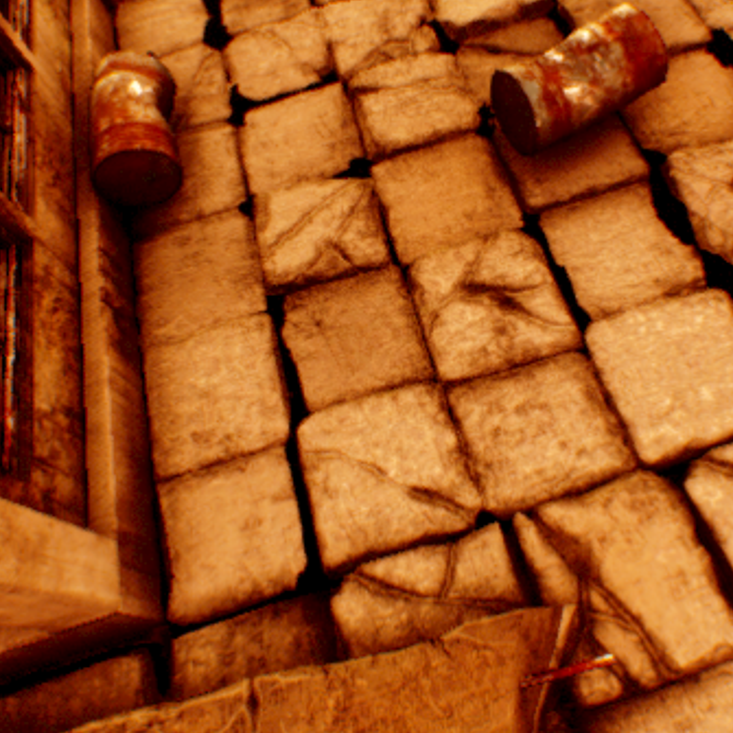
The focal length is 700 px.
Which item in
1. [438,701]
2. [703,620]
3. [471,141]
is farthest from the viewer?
[471,141]

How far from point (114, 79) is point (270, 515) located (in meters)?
2.96

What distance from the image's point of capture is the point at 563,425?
3.65 metres

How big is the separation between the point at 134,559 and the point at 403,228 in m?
2.35

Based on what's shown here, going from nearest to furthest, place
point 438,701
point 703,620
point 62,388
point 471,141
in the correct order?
point 438,701, point 703,620, point 62,388, point 471,141

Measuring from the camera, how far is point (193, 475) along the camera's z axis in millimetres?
3980

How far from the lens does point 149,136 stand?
4.34m

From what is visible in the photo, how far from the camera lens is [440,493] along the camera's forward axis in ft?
11.9

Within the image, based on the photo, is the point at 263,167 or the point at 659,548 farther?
the point at 263,167

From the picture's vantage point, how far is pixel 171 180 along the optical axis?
180 inches

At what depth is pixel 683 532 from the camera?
3.30m

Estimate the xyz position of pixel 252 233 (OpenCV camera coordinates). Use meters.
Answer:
(-0.73, -0.89, 4.54)

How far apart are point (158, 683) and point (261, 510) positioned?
36.1 inches

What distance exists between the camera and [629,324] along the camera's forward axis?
373 centimetres

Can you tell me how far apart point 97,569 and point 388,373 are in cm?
170

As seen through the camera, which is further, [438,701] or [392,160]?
[392,160]

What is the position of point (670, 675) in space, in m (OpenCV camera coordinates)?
(1.34, 1.33, 3.14)

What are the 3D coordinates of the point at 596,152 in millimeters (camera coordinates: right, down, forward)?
(1440, -1350, 4175)

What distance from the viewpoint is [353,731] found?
291 cm

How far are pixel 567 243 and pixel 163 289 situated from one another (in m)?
2.53

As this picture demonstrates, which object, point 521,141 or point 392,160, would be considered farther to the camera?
point 392,160

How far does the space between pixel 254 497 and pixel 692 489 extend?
87.3 inches

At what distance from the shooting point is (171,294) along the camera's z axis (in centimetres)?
446
